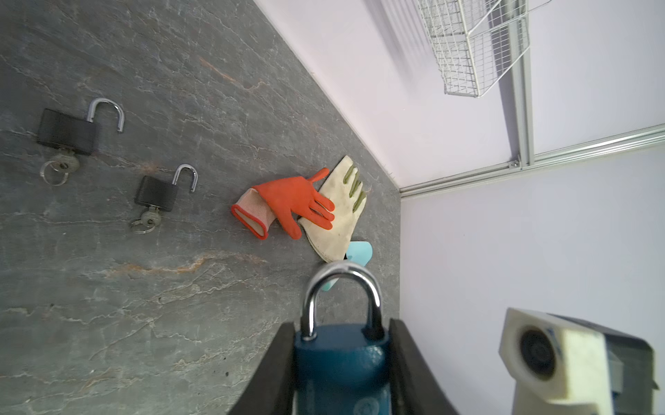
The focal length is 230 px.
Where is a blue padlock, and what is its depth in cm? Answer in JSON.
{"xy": [343, 384], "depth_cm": 7.7}
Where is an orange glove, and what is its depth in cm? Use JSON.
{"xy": [289, 195], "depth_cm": 37.7}
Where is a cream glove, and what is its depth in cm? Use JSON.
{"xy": [343, 186], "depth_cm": 53.8}
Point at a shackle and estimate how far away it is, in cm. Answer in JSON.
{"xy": [340, 268], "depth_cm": 8.6}
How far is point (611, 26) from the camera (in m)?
0.414
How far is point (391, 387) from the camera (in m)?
0.083
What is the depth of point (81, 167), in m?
0.215
